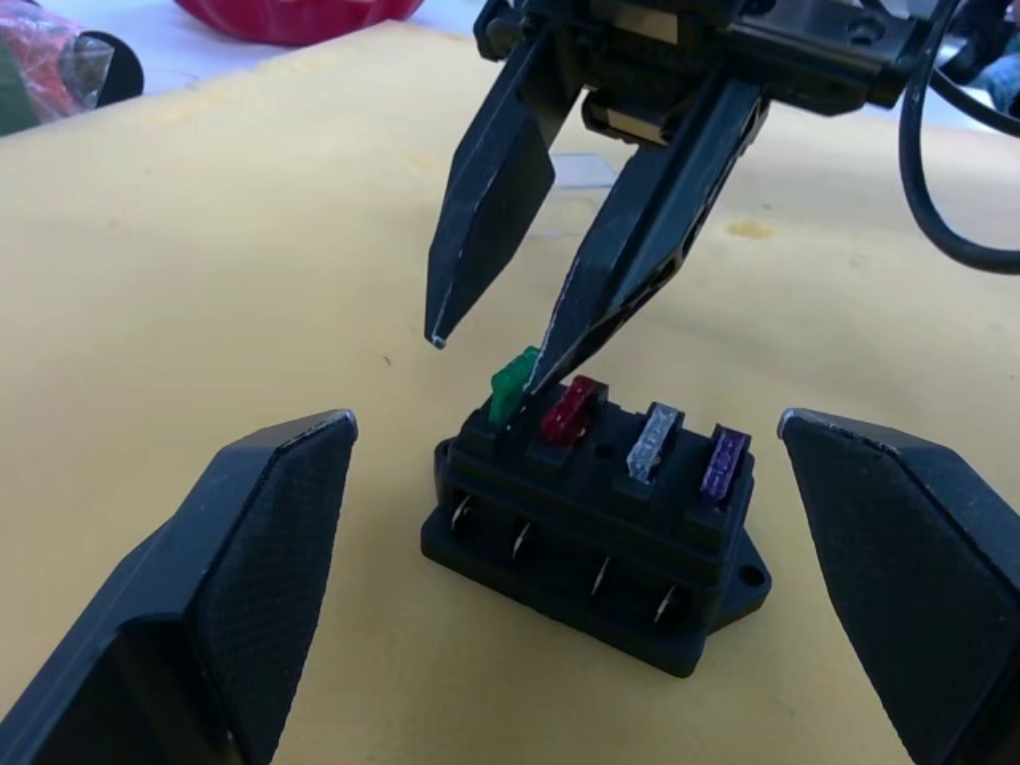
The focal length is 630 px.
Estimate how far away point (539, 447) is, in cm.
13.2
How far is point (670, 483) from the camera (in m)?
0.131
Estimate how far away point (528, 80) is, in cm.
14.3
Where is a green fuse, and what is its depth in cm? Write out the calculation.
Location: (510, 386)
Edges: (492, 421), (520, 353)
Size in pixels = sqrt((520 - 492)^2 + (421 - 353)^2) = 74 px
True size ≈ 1.7 cm
Distance from the camera = focal length * true size / size in pixels = 630 * 1.7 / 74 = 14.5 cm
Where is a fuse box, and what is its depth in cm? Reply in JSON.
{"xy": [595, 525], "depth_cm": 12.7}
